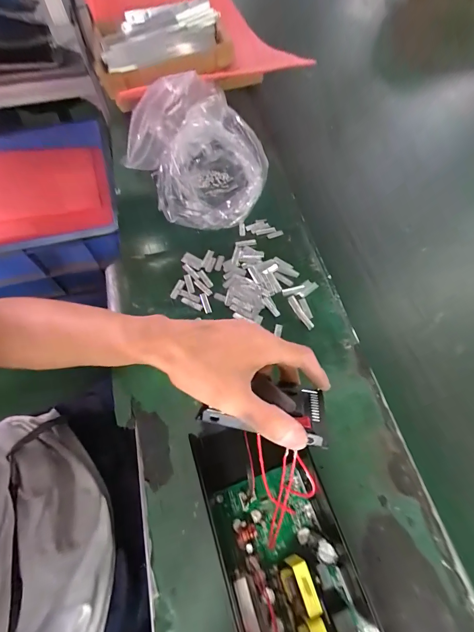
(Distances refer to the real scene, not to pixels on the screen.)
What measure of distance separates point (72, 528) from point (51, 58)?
2.456 feet

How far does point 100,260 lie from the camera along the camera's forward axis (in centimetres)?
69.8

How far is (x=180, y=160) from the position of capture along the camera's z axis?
463 millimetres

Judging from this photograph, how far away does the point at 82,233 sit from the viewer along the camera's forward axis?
631 mm

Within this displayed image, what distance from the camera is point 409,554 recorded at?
28.9 cm

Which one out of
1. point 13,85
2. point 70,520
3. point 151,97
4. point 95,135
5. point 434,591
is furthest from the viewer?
point 95,135

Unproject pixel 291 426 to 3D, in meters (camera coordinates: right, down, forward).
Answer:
(0.037, 0.074, 0.204)

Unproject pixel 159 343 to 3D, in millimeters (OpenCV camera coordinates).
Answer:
(-60, 21, 238)

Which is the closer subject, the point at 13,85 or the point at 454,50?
the point at 13,85

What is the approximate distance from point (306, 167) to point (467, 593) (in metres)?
0.675

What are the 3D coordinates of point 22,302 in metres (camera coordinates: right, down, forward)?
(-0.220, -0.013, 0.315)

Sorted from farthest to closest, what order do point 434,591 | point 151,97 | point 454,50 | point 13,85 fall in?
point 454,50 → point 13,85 → point 151,97 → point 434,591

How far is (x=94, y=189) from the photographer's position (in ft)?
2.326

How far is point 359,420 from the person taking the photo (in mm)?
342

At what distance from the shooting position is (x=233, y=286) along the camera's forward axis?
1.392 feet

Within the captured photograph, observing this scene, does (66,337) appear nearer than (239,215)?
Yes

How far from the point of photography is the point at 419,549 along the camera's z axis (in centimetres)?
29.1

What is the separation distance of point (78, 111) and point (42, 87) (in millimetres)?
254

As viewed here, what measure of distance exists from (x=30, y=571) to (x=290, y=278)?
0.439 m

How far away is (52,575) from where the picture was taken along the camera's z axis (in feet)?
1.060

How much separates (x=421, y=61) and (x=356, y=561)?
1.252 meters

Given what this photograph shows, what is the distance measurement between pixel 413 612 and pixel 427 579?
2.8cm
